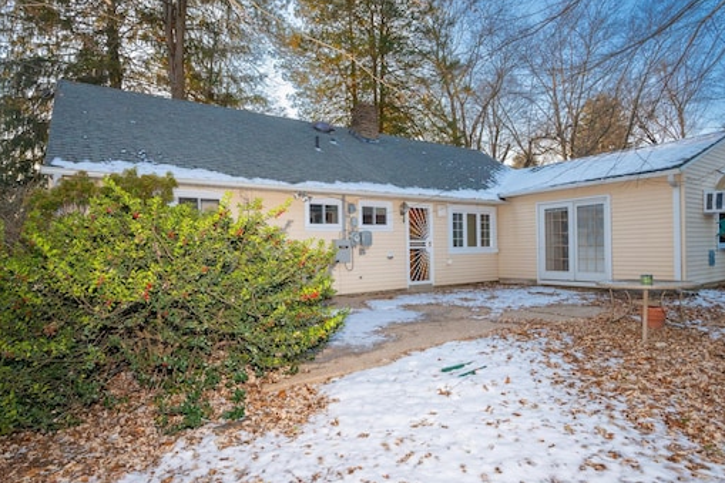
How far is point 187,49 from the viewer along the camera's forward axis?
16346 mm

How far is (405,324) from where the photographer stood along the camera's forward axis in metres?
6.77

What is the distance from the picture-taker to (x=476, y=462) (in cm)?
281

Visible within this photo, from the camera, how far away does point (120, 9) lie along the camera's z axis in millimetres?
15188

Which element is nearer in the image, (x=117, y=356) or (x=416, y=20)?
(x=117, y=356)

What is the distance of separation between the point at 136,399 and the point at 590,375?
4375mm

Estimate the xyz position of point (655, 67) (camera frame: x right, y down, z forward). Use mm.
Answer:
(2882, -1701, 4447)

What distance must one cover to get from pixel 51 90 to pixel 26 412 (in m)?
14.6

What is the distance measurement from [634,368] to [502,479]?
2.77 metres

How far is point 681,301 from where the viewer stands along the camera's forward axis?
28.6 feet

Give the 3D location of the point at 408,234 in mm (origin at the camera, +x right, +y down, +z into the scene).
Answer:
(1173, -170, 11488)

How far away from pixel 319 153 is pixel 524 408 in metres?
9.23

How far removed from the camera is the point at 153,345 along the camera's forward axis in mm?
3937

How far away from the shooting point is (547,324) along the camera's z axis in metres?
6.57

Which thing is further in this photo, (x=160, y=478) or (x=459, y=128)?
(x=459, y=128)

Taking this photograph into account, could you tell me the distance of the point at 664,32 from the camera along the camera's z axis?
4247mm

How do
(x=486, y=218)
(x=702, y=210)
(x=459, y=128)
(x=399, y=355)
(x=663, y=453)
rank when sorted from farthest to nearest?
(x=459, y=128) → (x=486, y=218) → (x=702, y=210) → (x=399, y=355) → (x=663, y=453)

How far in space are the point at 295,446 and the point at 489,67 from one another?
13.7 ft

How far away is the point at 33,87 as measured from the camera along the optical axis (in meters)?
14.3

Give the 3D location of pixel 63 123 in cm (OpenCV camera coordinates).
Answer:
(-593, -233, 893)

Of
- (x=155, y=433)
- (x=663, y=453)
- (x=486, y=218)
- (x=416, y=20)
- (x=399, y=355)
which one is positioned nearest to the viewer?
(x=663, y=453)

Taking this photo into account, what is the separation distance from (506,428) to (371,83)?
1747cm

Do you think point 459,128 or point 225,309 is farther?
point 459,128
